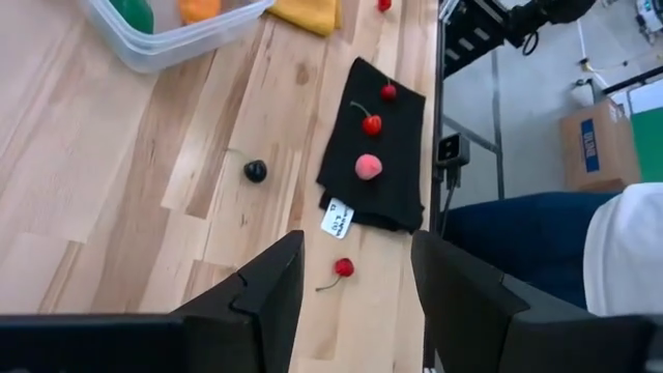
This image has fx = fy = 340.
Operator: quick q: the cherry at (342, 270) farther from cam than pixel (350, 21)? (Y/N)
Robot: N
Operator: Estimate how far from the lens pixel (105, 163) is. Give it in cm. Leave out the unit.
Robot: 30.7
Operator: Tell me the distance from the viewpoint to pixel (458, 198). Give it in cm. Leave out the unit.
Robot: 199.4
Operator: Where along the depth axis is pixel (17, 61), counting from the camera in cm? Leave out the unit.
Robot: 28.9
